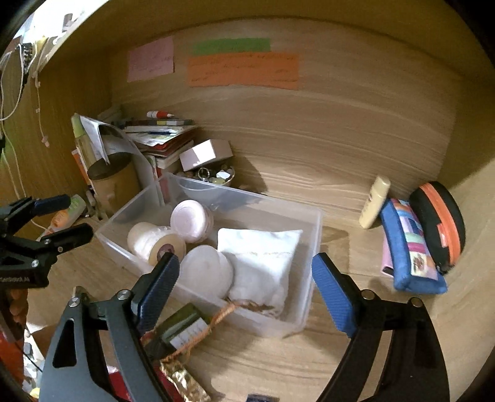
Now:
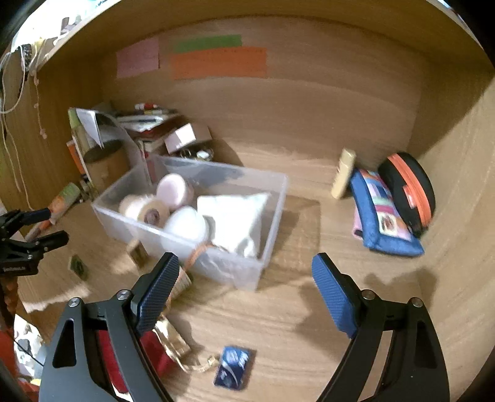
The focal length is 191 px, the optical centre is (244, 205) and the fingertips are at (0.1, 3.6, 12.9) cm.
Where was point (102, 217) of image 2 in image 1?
[109, 248]
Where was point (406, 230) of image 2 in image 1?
[435, 269]
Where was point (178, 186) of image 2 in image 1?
[195, 215]
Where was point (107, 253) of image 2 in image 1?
[115, 283]
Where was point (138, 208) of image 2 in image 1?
[149, 243]
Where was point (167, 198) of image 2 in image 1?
[183, 228]
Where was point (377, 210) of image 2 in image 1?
[410, 249]
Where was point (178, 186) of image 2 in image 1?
[196, 215]
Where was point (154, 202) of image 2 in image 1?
[168, 236]
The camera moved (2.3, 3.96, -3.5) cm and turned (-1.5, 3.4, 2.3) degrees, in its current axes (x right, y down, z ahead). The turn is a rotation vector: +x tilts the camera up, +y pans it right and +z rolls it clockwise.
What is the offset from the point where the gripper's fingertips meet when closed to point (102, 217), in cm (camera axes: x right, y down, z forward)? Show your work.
Same point in image 1: (109, 248)
Lens distortion: too large to triangulate
Estimated depth ≈ 22.4 cm
Right of the camera ≈ -20.8 cm
Down from the camera ≈ 1.7 cm
From the fingertips = (right, down, depth) - fingertips = (-20.8, 1.7, 22.4) - (0.1, 3.6, 12.9) = (-20.9, -1.9, 9.5) cm
Between the fingers? no
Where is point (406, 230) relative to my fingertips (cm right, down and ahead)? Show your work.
Same point in image 1: (435, 269)
Lens distortion: too large to triangulate
Estimated depth ≈ 21.4 cm
Right of the camera ≈ 25.1 cm
Down from the camera ≈ 3.8 cm
From the fingertips = (right, down, depth) - fingertips = (25.1, 3.8, 21.4) - (0.1, 3.6, 12.9) = (25.0, 0.2, 8.5) cm
Between the fingers? no
